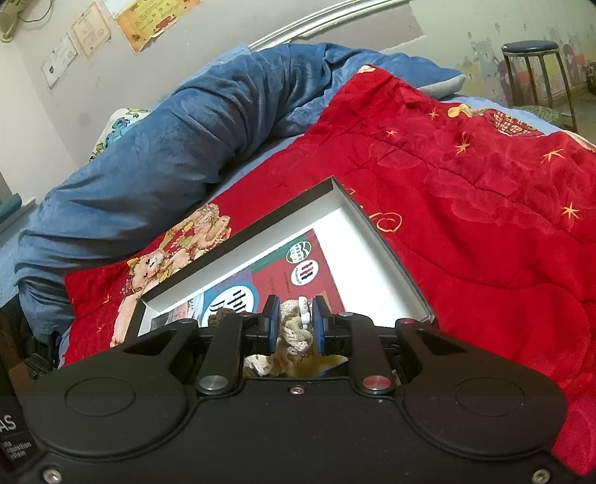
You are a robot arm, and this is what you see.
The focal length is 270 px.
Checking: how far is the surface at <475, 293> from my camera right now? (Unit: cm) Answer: 16.1 centimeters
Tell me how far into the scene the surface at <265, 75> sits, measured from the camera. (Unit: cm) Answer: 64.3 centimeters
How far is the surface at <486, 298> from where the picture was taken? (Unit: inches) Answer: 6.0 inches
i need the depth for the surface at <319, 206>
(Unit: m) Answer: 0.318 meters
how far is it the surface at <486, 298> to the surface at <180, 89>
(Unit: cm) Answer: 76.2 centimeters
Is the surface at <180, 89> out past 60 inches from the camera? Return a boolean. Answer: False
